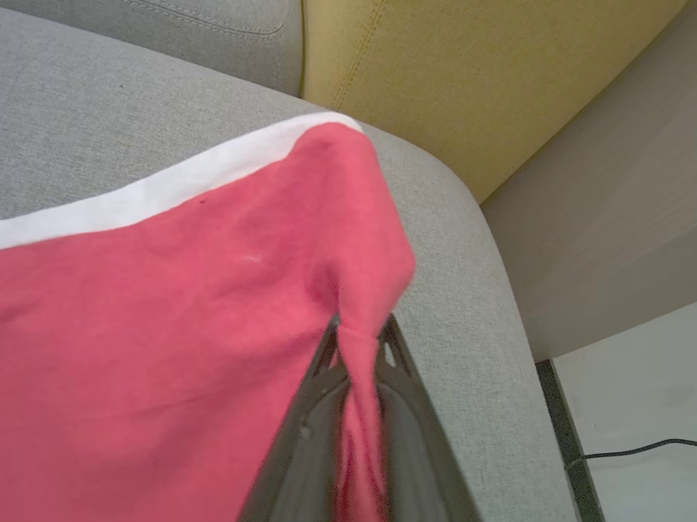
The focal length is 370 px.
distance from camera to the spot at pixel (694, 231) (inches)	14.2
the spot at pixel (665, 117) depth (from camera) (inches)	15.2
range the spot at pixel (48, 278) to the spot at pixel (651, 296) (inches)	24.9
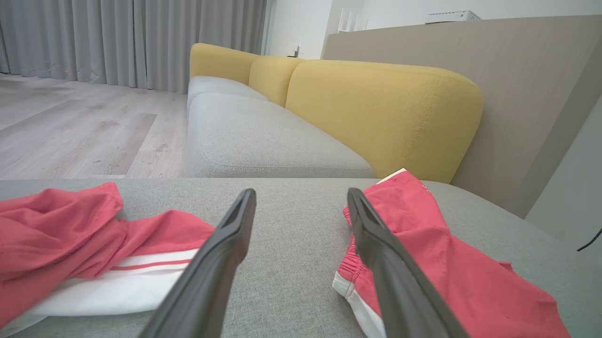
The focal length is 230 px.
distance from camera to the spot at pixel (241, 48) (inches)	127.4
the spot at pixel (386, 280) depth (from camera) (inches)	2.8
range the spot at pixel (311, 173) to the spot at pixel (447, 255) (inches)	16.8
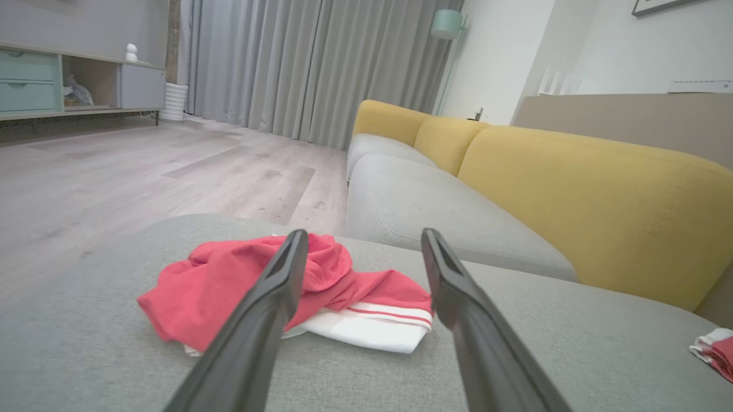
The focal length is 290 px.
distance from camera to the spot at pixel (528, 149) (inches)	44.8
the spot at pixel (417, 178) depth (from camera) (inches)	46.3
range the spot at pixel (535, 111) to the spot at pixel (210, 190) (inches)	73.4
